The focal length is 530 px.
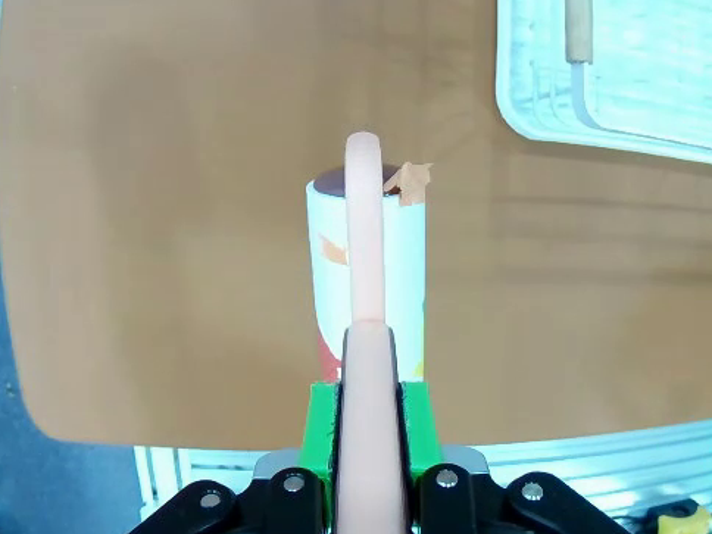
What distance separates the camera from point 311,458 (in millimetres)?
116

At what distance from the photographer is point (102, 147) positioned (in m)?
0.342

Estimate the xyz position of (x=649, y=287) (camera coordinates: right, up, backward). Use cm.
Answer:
(24.3, -1.7, -39.7)

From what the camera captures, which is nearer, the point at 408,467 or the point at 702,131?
the point at 408,467

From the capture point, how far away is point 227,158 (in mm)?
352

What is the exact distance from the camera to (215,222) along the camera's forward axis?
360 millimetres

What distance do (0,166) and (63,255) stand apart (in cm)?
8.8

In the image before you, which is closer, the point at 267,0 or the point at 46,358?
the point at 267,0

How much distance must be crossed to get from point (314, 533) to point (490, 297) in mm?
317

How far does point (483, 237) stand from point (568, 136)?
9.9 cm

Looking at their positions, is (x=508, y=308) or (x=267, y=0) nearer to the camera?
(x=267, y=0)

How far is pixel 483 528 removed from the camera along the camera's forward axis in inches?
3.96

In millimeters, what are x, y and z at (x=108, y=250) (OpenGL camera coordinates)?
(-179, 12, -358)

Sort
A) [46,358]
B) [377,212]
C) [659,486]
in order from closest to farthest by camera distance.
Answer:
[377,212]
[46,358]
[659,486]

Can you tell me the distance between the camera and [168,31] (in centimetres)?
33.0

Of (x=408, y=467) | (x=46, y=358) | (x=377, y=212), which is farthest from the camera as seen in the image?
(x=46, y=358)

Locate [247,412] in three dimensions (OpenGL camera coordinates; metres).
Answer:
(-0.082, -0.111, -0.391)

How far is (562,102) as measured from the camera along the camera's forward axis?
14.23 inches

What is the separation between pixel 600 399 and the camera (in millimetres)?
416

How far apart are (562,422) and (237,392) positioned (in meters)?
0.269

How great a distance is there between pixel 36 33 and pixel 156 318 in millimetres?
235

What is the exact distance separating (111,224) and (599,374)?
15.79 inches

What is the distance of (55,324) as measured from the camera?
1.205ft
